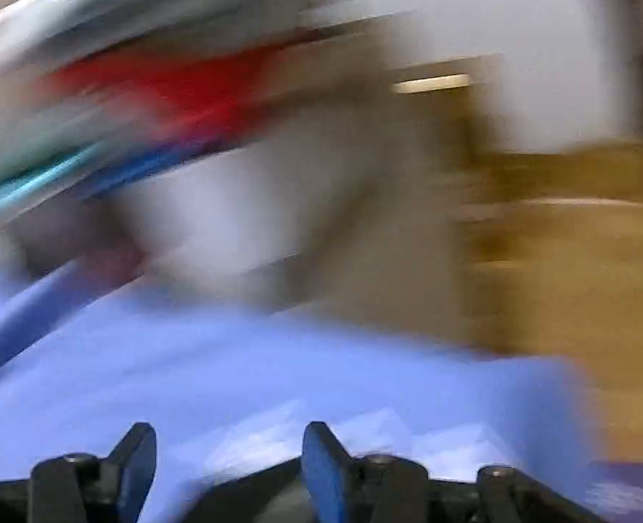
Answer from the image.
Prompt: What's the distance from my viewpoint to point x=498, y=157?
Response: 130 centimetres

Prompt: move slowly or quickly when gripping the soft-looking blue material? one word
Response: Slowly

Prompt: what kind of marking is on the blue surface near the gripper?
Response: blurry whitish patches

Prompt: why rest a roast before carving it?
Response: so it keeps its juices

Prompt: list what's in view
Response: A blue sheet-like surface, black gripper fingers, a blurred pile of multicoloured stuff, and brown wood-coloured shapes at the right.

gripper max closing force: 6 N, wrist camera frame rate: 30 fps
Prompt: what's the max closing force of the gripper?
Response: The gripper's max closing force is 6 N.

